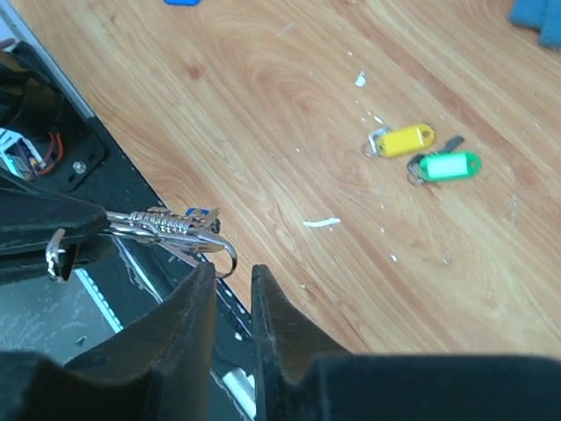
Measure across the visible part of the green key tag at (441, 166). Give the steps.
Physical span ≈ 5.0 cm
Edge pixels: (420, 168), (481, 163)
Span in the image = sqrt((481 - 420)^2 + (168 - 163)^2) = 61 px
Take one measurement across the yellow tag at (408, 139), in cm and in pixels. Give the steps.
Physical span ≈ 5.1 cm
Edge pixels: (376, 148), (433, 133)
Span in the image = sqrt((433 - 376)^2 + (148 - 133)^2) = 59 px
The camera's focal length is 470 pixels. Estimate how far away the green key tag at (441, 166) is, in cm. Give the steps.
Distance = focal length * physical span / span in the image = 470 * 5.0 / 61 = 38.5 cm
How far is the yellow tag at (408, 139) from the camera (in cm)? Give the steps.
Distance = focal length * physical span / span in the image = 470 * 5.1 / 59 = 40.6 cm
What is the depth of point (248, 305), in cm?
45.1
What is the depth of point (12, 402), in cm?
3.1
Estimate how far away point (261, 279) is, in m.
0.128
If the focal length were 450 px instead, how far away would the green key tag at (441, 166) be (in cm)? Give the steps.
Distance = focal length * physical span / span in the image = 450 * 5.0 / 61 = 36.9 cm
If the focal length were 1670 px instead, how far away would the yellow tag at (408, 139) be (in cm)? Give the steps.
Distance = focal length * physical span / span in the image = 1670 * 5.1 / 59 = 144.4 cm
